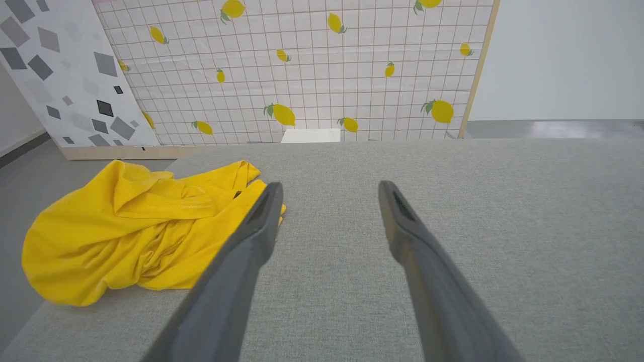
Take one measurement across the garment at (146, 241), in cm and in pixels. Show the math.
Real size ≈ 12.8 cm
Edge pixels: (133, 164), (155, 289)
Size in pixels = sqrt((155 - 133)^2 + (289 - 164)^2) = 127 px
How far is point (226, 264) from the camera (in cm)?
6.7
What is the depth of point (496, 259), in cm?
22.7
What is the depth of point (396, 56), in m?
0.796
